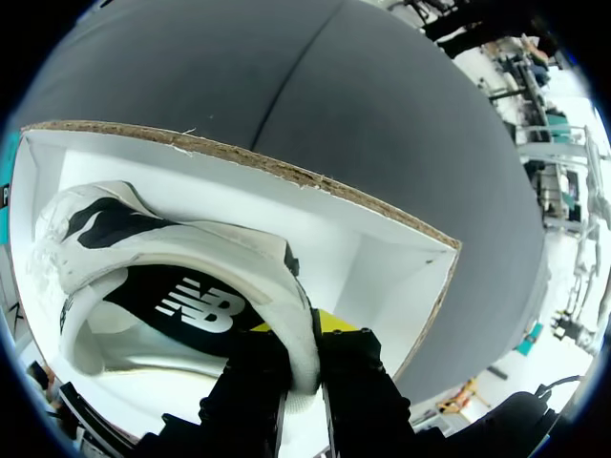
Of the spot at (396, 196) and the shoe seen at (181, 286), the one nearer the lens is the shoe seen at (181, 286).
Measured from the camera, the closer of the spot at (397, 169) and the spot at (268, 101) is the spot at (268, 101).
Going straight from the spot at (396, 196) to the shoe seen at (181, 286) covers 0.20 m.
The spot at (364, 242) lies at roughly 0.18 m from the camera.
